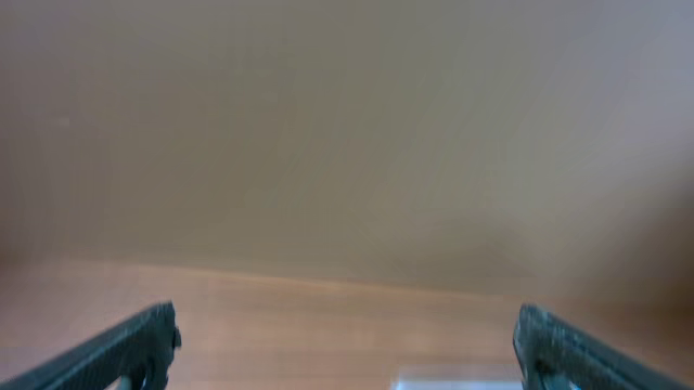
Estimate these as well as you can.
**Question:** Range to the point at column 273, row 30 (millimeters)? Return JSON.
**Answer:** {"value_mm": 506}

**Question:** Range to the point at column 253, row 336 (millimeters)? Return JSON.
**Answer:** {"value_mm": 531}

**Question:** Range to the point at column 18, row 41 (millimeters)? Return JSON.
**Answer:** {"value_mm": 467}

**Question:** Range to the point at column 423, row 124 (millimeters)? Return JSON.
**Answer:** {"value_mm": 592}

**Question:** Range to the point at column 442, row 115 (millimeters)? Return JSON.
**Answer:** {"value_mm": 590}

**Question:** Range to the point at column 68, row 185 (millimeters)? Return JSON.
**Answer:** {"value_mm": 553}

